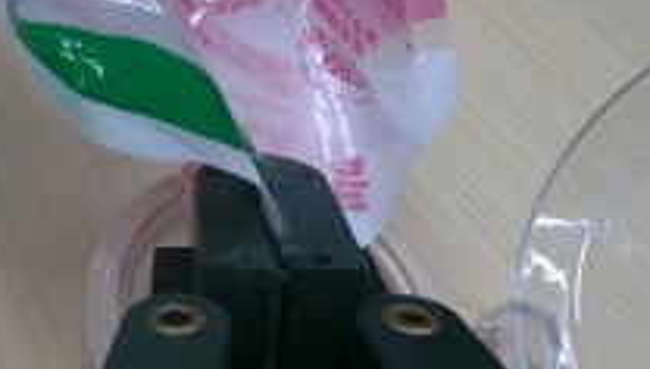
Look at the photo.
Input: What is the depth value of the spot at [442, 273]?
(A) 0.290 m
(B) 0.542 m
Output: (A) 0.290 m
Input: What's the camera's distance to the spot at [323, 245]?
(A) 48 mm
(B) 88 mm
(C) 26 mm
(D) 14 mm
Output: (B) 88 mm
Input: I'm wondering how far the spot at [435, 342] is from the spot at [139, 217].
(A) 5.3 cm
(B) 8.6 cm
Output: (B) 8.6 cm
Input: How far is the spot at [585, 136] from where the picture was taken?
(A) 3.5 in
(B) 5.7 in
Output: (B) 5.7 in
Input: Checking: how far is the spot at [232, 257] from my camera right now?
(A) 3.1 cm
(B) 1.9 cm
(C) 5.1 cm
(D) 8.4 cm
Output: (D) 8.4 cm
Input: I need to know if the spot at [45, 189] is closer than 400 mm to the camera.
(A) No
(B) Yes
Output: (B) Yes
